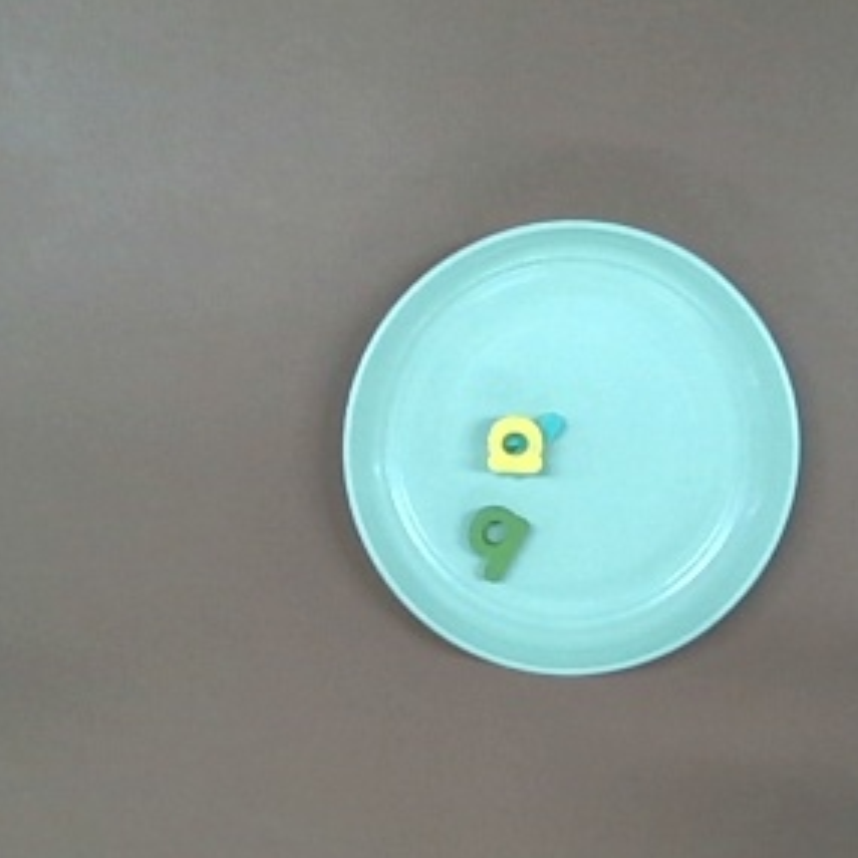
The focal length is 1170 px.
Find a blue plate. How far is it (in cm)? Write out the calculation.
Pixel: (597, 326)
Edges: (344, 447), (799, 447)
Size in pixels = 799 - 344 = 455 px
Real size: about 19.9 cm
Distance = focal length * real size / size in pixels = 1170 * 19.9 / 455 = 51.2 cm
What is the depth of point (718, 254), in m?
0.520
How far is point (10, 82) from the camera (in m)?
0.511
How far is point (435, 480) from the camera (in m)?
0.528
